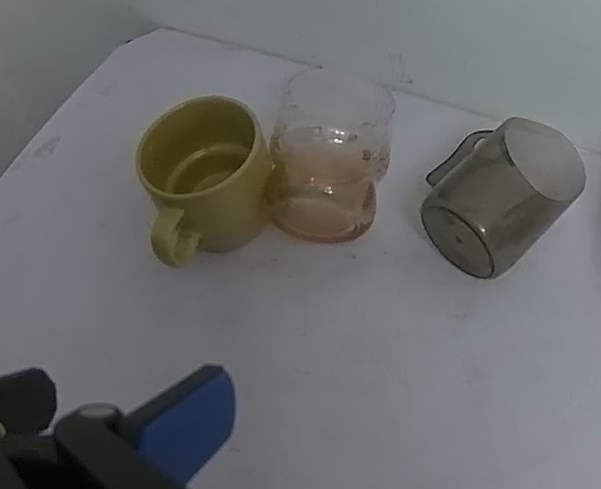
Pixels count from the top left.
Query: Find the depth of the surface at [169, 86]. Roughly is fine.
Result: Roughly 58 cm.
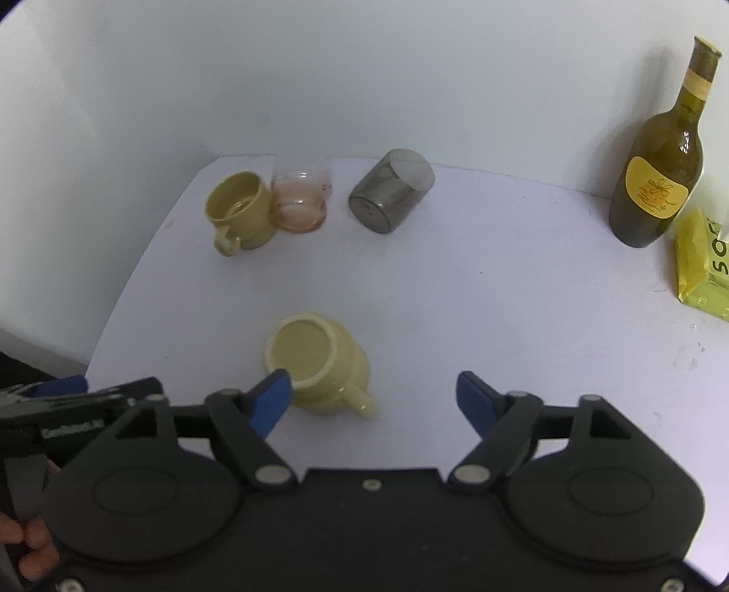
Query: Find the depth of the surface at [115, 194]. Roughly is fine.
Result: Roughly 69 cm.
